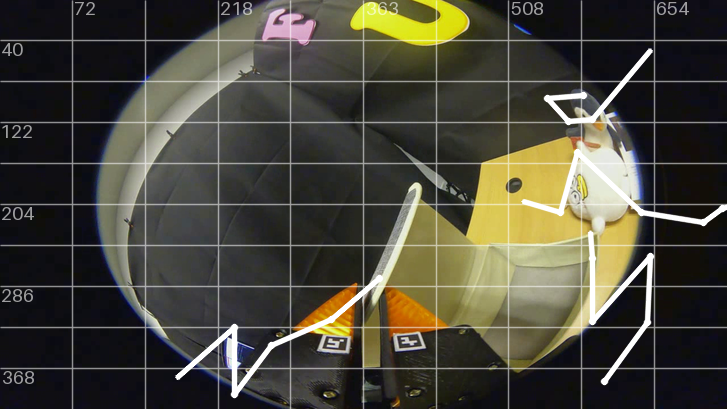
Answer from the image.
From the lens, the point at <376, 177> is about 865 millimetres away.
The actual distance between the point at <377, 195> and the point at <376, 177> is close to 100 millimetres.
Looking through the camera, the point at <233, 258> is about 617 millimetres away.
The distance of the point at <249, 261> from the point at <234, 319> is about 369 millimetres.
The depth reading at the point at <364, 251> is 818 millimetres.
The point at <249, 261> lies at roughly 647 millimetres from the camera.
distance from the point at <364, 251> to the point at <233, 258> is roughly 594 millimetres
